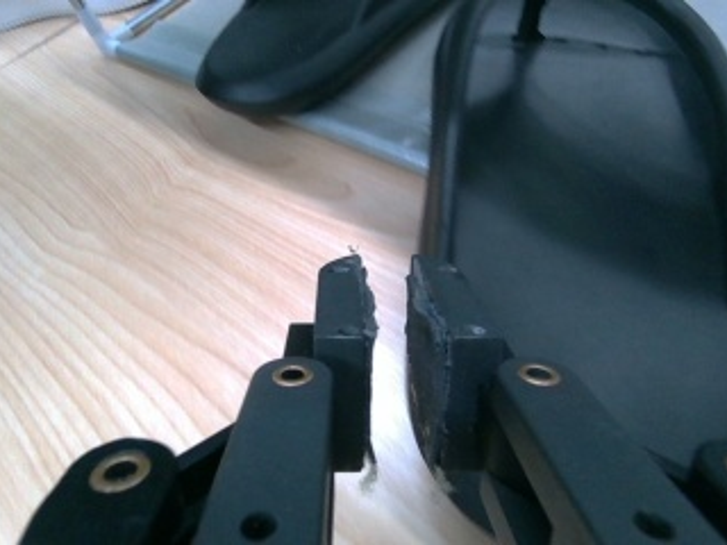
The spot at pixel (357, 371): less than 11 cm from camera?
yep
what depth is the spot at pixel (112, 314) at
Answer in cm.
22.0 cm
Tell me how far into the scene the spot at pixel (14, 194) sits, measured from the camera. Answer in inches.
11.3 in
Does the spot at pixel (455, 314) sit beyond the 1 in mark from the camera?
yep
